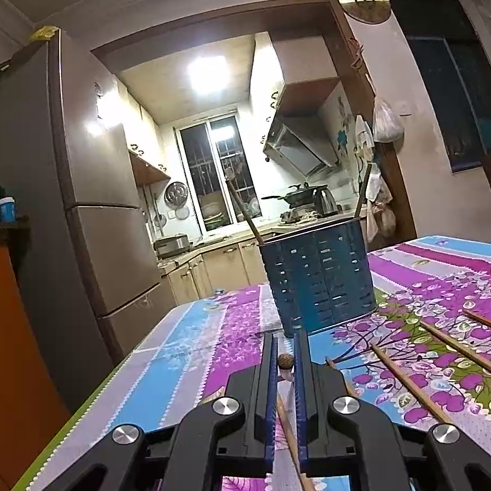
width of the blue perforated utensil holder seen at 318,271	14 centimeters
Distance (the tall fridge seen at 46,135, the blue perforated utensil holder seen at 318,271)	100 centimeters
distance from camera to the blue perforated utensil holder seen at 318,271	45 centimeters
